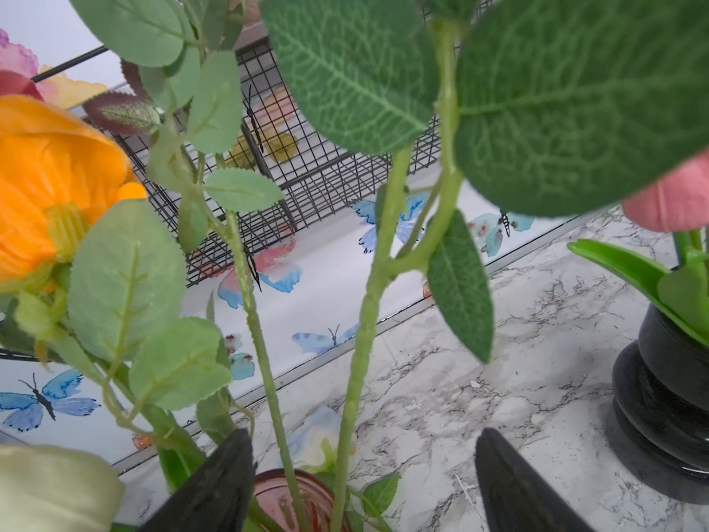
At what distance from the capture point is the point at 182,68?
124 mm

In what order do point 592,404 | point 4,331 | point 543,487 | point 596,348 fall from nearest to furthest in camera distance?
point 543,487 → point 4,331 → point 592,404 → point 596,348

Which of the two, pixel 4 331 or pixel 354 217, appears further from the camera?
pixel 354 217

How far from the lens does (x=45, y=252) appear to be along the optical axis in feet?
0.36

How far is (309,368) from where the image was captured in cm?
48.5

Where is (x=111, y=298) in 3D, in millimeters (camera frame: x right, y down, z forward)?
(-93, 12, 115)

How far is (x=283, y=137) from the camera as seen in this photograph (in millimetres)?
352

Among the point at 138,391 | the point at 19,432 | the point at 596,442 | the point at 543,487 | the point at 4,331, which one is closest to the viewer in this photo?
the point at 543,487

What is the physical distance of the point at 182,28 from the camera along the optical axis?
11.9 cm

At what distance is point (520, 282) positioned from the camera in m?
0.47

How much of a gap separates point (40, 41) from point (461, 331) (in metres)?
0.39

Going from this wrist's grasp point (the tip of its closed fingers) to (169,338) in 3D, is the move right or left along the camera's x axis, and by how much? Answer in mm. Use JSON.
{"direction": "left", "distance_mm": 67}

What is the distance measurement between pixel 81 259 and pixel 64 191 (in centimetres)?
2.4

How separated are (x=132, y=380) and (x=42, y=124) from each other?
0.09m

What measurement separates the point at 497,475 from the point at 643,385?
24.9 centimetres

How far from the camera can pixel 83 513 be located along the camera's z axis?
0.09 meters

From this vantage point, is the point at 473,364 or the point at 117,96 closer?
the point at 117,96

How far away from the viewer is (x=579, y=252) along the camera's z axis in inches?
7.61

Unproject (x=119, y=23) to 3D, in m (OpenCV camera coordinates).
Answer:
(-0.087, -0.084, 0.113)

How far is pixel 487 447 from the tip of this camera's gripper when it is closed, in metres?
0.04

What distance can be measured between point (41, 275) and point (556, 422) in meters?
0.43

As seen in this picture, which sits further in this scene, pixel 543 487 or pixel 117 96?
pixel 117 96

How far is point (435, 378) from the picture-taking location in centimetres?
40.0

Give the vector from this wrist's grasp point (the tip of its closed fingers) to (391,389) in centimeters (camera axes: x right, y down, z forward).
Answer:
(5.1, 10.8, 31.4)

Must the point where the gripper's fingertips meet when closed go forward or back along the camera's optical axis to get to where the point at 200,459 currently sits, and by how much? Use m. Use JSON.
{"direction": "forward", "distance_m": 0.037}

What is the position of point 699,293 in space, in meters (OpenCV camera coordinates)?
(0.172, 0.013, 0.146)

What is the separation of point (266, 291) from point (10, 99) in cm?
35.4
